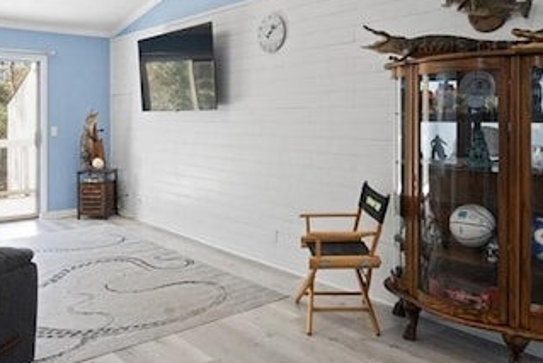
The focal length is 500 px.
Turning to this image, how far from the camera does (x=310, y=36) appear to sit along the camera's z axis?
3.92m

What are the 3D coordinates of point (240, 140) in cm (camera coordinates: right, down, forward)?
(-30, -40, 466)

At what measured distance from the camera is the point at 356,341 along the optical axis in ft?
10.0

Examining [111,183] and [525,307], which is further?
[111,183]

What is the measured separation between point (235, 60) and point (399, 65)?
2.07m

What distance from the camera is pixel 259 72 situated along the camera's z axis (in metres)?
4.41

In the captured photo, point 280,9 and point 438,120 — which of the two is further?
point 280,9

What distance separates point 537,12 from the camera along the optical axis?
278cm

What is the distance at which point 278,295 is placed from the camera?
148 inches

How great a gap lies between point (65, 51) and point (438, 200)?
528 cm

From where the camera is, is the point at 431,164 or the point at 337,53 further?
the point at 337,53

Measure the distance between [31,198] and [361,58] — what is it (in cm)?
496

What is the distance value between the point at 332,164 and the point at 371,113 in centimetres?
53

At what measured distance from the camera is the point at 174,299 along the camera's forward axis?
3613 mm

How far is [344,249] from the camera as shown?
3.32 meters

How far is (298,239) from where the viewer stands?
422 centimetres

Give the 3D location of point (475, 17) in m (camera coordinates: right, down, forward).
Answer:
(1.19, -0.97, 2.94)

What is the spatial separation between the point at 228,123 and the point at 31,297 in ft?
8.93

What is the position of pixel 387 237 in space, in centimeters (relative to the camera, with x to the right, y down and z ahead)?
(79, 37, 358)

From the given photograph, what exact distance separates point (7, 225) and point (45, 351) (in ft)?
12.2

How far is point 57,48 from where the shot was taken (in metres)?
6.18

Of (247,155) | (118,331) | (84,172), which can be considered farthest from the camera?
(84,172)

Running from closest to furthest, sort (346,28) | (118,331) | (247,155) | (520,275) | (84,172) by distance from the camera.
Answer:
(520,275) < (118,331) < (346,28) < (247,155) < (84,172)
